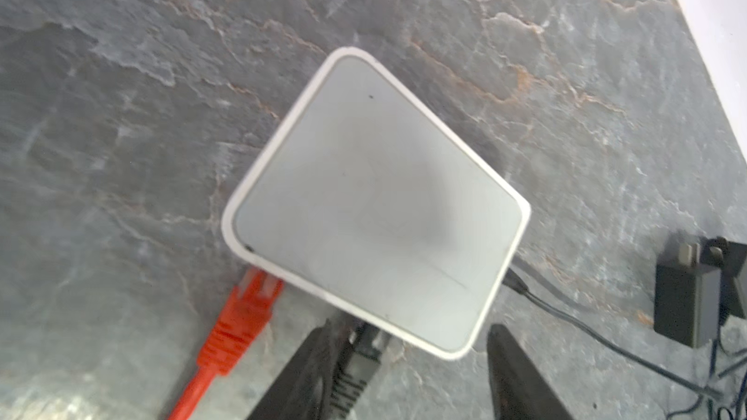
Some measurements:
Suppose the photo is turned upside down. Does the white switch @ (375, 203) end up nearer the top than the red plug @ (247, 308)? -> No
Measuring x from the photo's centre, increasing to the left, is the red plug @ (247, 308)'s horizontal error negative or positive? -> Positive
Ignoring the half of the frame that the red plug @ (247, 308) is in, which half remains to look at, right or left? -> Right
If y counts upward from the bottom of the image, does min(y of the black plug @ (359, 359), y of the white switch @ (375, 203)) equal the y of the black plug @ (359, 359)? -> Yes
